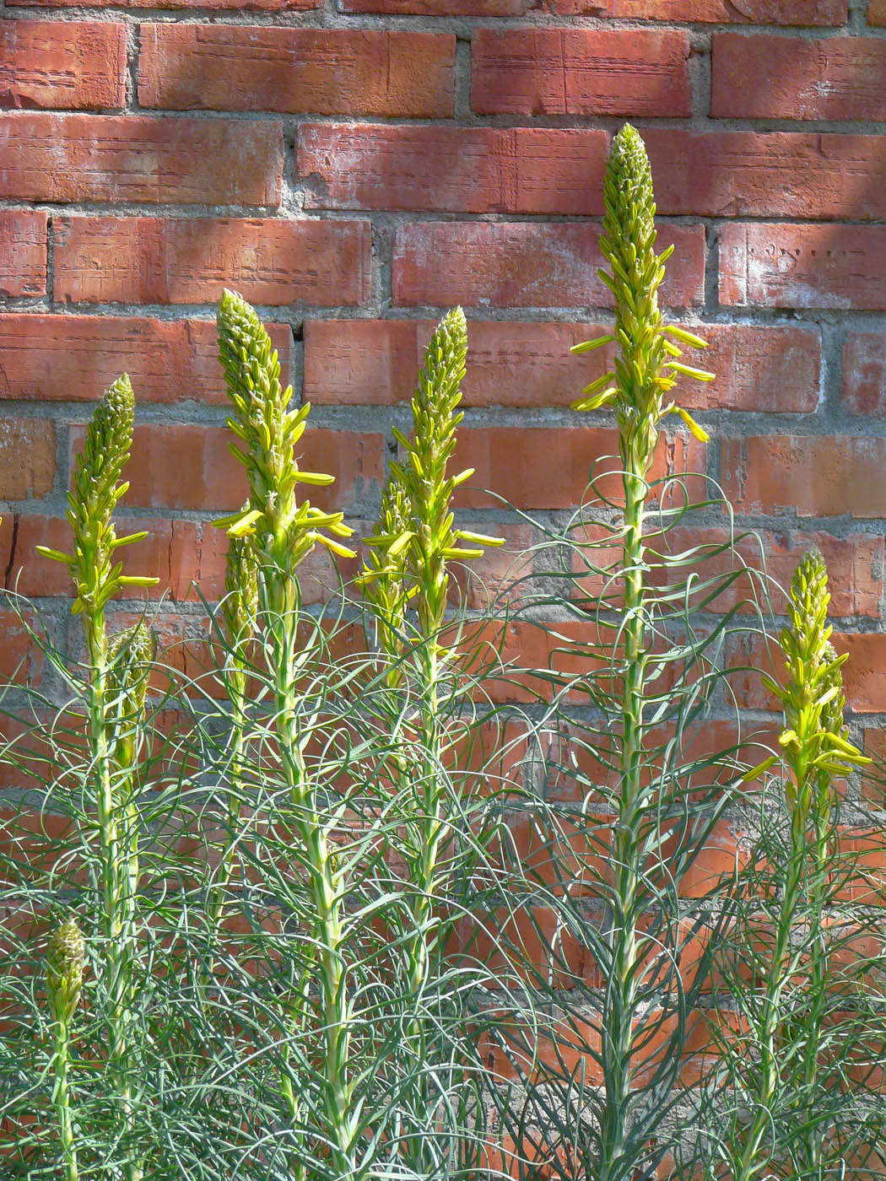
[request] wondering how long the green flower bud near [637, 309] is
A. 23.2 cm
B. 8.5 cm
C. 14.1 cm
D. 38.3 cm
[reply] A
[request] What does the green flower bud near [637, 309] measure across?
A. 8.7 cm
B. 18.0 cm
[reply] A
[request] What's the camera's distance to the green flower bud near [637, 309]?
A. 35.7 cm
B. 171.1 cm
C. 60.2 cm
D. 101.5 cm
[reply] D
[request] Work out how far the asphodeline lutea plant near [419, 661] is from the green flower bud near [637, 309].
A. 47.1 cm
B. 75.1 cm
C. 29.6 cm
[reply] C
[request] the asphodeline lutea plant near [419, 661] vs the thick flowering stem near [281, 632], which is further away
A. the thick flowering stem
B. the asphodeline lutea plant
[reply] B
